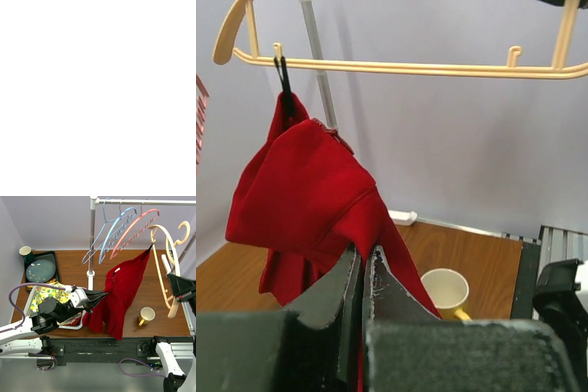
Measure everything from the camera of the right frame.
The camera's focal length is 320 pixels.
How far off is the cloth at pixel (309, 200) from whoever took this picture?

The camera sees the cloth at pixel (309, 200) at a depth of 132mm.

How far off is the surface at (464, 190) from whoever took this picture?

The camera sees the surface at (464, 190) at a depth of 797mm.

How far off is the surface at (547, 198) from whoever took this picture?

The camera sees the surface at (547, 198) at a depth of 718mm.

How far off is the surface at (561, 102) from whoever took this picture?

The camera sees the surface at (561, 102) at a depth of 606mm.

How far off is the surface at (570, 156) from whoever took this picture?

The camera sees the surface at (570, 156) at a depth of 649mm.

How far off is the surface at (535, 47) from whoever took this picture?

The camera sees the surface at (535, 47) at a depth of 576mm.

